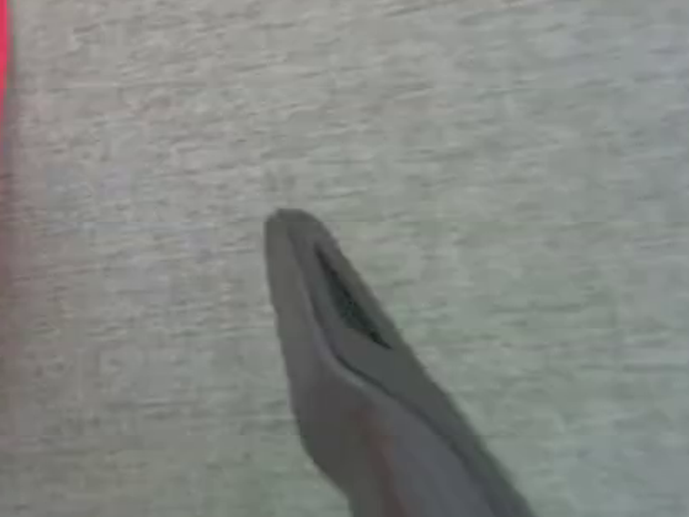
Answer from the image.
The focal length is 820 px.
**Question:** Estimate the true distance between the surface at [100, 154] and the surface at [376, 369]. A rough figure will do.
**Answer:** about 54 mm

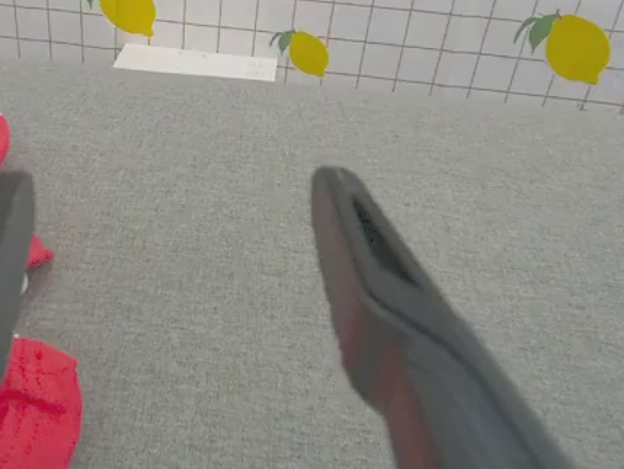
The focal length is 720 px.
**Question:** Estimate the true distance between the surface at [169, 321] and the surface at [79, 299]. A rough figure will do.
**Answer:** about 38 mm

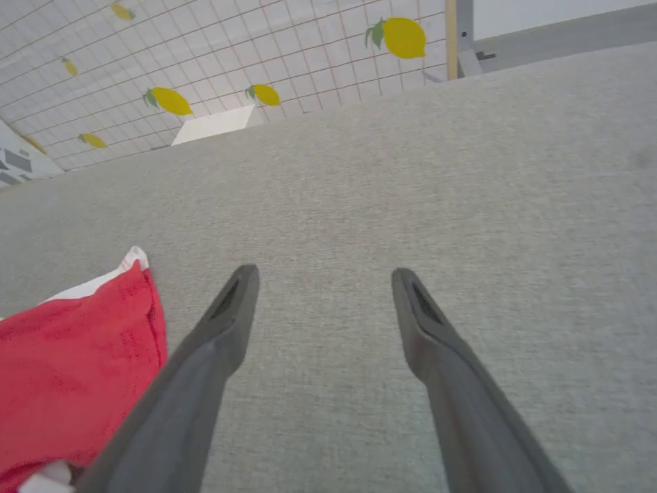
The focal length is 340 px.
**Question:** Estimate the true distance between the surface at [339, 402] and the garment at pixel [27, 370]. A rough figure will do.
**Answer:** about 181 mm

